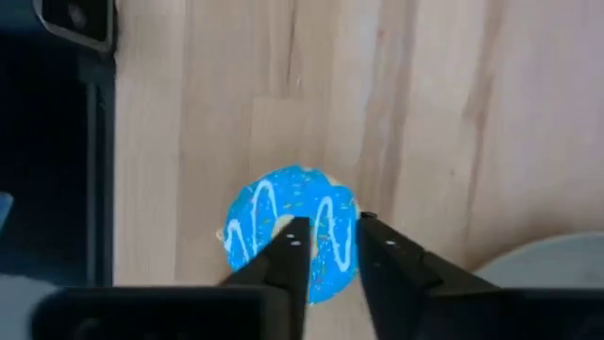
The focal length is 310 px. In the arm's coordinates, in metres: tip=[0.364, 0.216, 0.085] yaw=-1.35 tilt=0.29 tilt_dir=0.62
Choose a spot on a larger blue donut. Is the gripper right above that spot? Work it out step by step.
Larger blue donut: pixel (298, 193)
Spot straight below the gripper: (335, 194)
Error right in the image ≈ -0.020 m
Error up in the image ≈ 0.001 m
Image right, in the arm's axes = (cos(yaw), sin(yaw)) = (cos(-1.35), sin(-1.35)) = (0.219, -0.976)
Image up, in the arm's axes = (-sin(yaw), cos(yaw)) = (0.976, 0.219)
Move = error right * image right + error up * image up = -0.020 * (0.219, -0.976) + 0.001 * (0.976, 0.219) = (-0.003, 0.020) m
New position = tip + move = (0.364, 0.216) + (-0.003, 0.020) = (0.361, 0.236) m
Length of the move = sqrt((-0.003)^2 + 0.020^2) = 0.02022 m
Lined up (within 0.02 m)? 0.02022 >= 0.02, so no
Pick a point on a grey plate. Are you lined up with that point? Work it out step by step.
Grey plate: pixel (559, 263)
Spot straight below the gripper: (335, 194)
Error right in the image ≈ 0.135 m
Error up in the image ≈ -0.043 m
Image right, in the arm's axes = (cos(yaw), sin(yaw)) = (cos(-1.35), sin(-1.35)) = (0.219, -0.976)
Image up, in the arm's axes = (-sin(yaw), cos(yaw)) = (0.976, 0.219)
Move = error right * image right + error up * image up = 0.135 * (0.219, -0.976) + (-0.043) * (0.976, 0.219) = (-0.012, -0.141) m
New position = tip + move = (0.364, 0.216) + (-0.012, -0.141) = (0.352, 0.075) m
Length of the move = sqrt((-0.012)^2 + (-0.141)^2) = 0.142 m
Lined up (within 0.02 m)? 0.142 >= 0.02, so no
